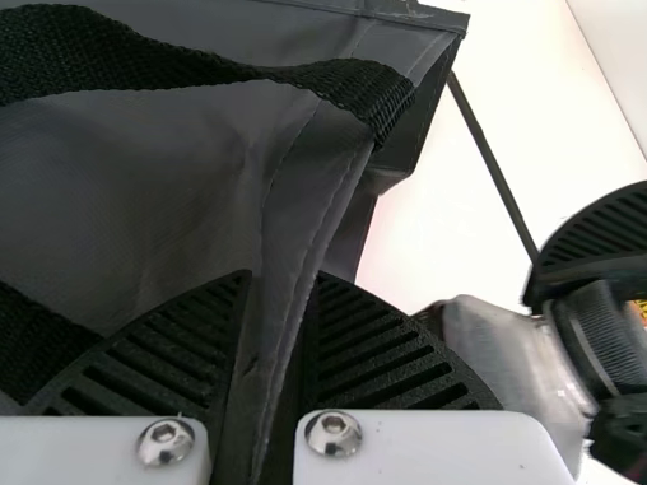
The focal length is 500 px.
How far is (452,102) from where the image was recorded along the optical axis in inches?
21.41

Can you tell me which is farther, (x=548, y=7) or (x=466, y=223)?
(x=548, y=7)

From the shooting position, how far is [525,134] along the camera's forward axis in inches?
23.07

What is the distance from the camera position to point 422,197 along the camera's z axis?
48.1 centimetres

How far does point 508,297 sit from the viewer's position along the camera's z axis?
499 millimetres

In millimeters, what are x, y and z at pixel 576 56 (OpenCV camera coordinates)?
(350, -258, 689)

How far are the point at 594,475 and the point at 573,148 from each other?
14.80 inches

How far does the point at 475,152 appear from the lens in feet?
1.761

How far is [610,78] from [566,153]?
0.186 metres

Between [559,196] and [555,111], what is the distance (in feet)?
0.402

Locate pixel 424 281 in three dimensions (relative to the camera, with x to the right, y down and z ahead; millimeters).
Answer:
(92, 36, 454)

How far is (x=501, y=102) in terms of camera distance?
58.2 cm

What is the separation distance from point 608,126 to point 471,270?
36.0 cm

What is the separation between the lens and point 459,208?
1.645 feet

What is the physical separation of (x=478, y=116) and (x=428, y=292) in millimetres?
226

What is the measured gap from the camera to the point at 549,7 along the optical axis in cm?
69.4

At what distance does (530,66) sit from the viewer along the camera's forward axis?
24.83 inches

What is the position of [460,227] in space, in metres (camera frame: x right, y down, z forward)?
(0.135, -0.015, 0.495)

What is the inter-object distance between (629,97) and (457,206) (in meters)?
0.385
